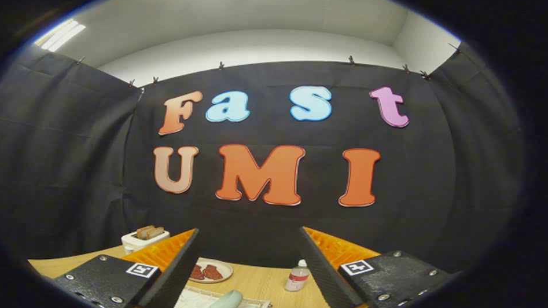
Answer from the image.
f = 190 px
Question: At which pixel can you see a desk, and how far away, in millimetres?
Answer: (262,285), 534 mm

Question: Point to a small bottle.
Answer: (297,276)

